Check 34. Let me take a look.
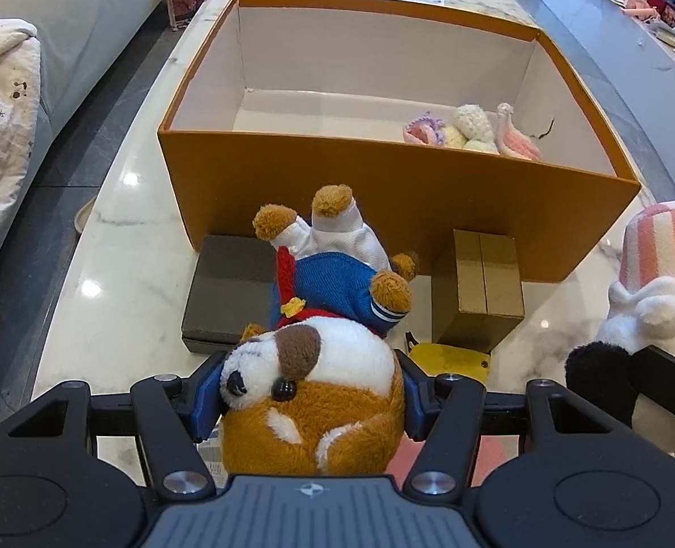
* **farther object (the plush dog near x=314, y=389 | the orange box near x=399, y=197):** the orange box
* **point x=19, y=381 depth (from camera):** 58.6 centimeters
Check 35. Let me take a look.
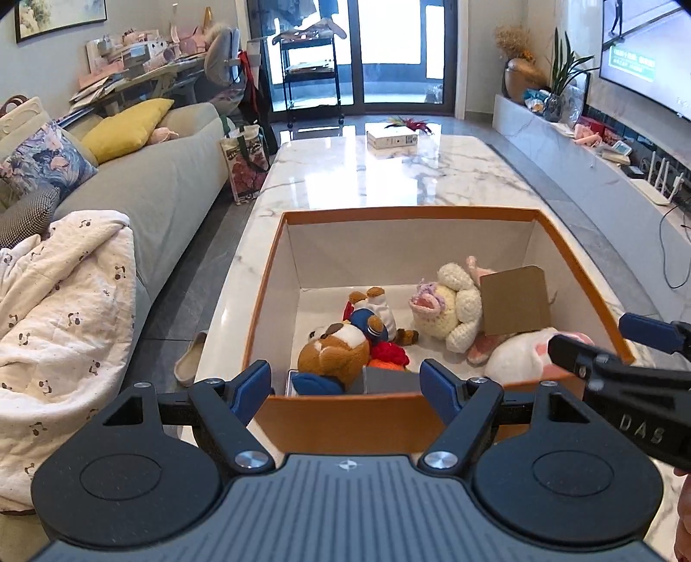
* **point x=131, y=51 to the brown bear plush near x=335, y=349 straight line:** 218.8 centimeters
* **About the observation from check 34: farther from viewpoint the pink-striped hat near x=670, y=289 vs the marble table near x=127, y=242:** the marble table
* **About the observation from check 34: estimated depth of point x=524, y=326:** 28.9 centimeters
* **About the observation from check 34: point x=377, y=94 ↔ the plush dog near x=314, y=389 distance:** 37.1 centimeters
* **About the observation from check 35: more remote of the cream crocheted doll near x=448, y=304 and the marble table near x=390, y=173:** the marble table
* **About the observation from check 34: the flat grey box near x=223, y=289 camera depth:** 25.1 centimeters
